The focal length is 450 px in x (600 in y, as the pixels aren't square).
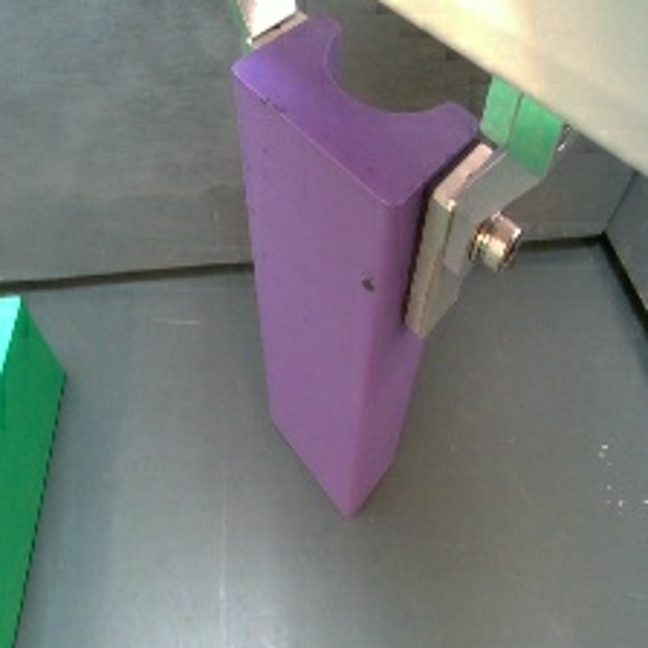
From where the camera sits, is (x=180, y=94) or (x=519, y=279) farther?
(x=519, y=279)

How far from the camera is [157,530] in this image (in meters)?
0.214

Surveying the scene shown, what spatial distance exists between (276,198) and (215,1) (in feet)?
0.564

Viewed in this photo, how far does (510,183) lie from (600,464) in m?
0.179

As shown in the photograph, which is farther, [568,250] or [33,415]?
[568,250]

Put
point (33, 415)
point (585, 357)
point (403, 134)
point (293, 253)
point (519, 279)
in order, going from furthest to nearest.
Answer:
1. point (519, 279)
2. point (585, 357)
3. point (33, 415)
4. point (293, 253)
5. point (403, 134)

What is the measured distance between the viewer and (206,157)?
0.905 ft

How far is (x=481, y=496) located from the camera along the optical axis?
0.223 meters

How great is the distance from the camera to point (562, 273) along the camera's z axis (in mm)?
295

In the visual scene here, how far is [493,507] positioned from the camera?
0.221 m

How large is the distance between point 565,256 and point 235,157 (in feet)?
0.727

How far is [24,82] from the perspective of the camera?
0.262m

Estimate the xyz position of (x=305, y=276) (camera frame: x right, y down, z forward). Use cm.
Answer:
(-0.6, -1.2, 14.9)

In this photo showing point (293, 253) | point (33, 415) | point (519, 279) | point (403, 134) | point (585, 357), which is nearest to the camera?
point (403, 134)

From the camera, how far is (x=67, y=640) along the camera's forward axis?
0.192m

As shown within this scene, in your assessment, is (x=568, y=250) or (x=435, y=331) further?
(x=568, y=250)

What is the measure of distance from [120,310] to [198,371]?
0.209 feet

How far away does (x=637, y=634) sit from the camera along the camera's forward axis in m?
0.195

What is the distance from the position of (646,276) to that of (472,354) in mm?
114

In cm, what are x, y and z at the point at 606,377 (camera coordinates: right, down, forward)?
(16.0, 2.3, 25.7)

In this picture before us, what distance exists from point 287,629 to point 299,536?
30mm

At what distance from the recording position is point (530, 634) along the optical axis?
0.194m

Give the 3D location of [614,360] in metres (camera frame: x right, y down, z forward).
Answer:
(0.169, 0.016, 0.262)
